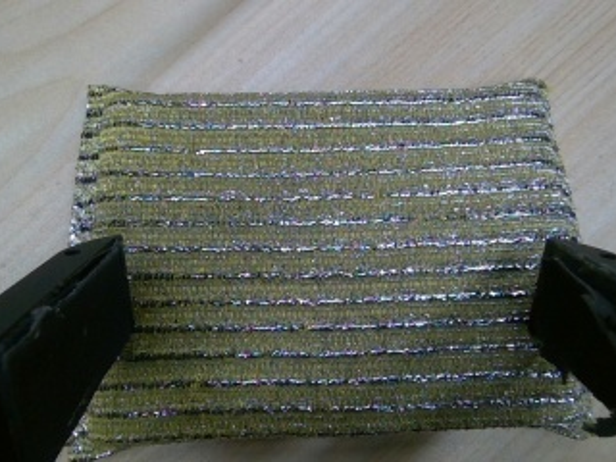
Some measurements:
How far back from the lens is the glittery sponge seen at (x=324, y=258)?
Answer: 109 mm
How far is the glittery sponge seen at (x=324, y=258) from the spot at (x=297, y=305)?
Answer: 14 mm
How far into the scene is the spot at (x=330, y=20), counting from the camera?
Answer: 125 mm
